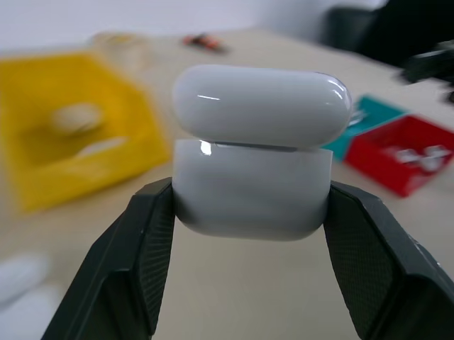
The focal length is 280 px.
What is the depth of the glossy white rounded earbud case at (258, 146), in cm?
8.4
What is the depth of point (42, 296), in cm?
16.7
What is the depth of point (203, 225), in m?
0.09
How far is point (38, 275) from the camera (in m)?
0.18
